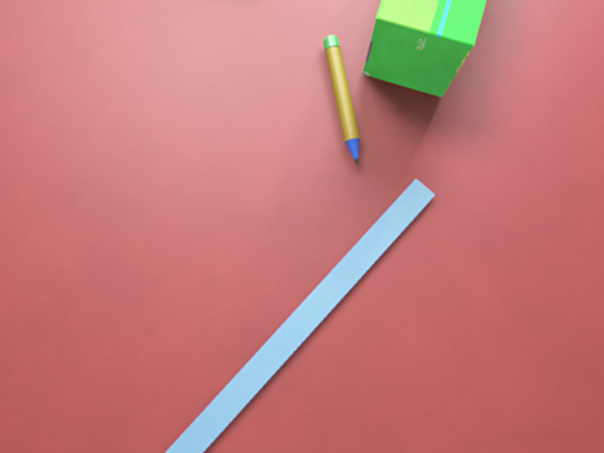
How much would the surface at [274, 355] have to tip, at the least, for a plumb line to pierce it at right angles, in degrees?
0
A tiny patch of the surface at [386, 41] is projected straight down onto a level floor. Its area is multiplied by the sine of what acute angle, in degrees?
0
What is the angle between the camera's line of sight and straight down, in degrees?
11
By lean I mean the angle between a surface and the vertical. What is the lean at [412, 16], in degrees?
90
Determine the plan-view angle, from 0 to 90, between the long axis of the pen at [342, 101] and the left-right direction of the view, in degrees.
80
